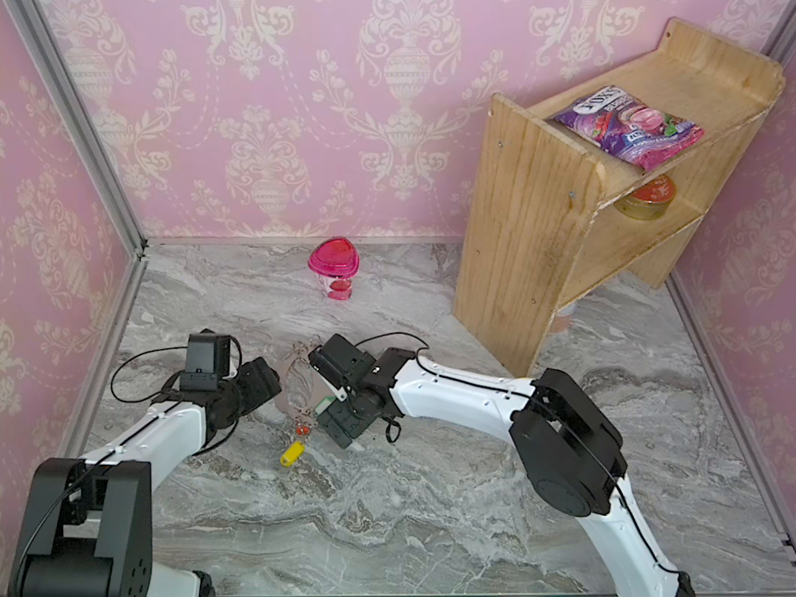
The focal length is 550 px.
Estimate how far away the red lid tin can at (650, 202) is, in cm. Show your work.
Edge pixels: (624, 217), (676, 187)
True size: about 10.1 cm
Size in pixels = sqrt((676 - 624)^2 + (217 - 187)^2) = 60 px
Depth = focal length * true size / size in pixels = 550 * 10.1 / 60 = 92.6 cm
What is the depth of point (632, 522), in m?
0.591
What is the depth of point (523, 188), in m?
0.764
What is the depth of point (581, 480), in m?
0.538
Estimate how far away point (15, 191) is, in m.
0.873
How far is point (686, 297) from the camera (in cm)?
119.2
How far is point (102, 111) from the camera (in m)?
1.033
